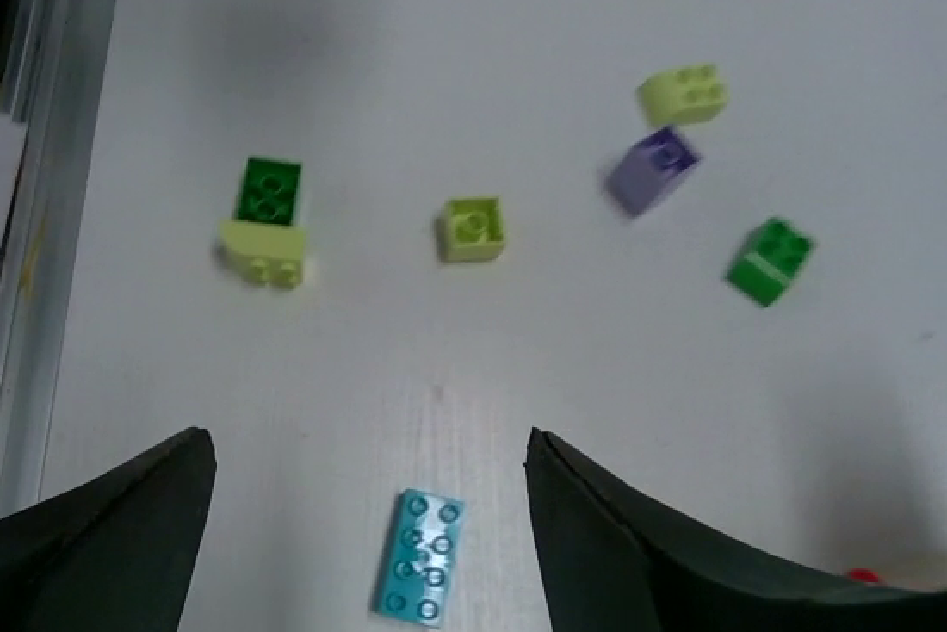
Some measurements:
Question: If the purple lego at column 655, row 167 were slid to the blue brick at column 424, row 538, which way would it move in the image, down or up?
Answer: Down

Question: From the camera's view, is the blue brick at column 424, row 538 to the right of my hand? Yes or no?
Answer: Yes

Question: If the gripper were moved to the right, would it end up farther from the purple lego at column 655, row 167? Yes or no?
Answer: No

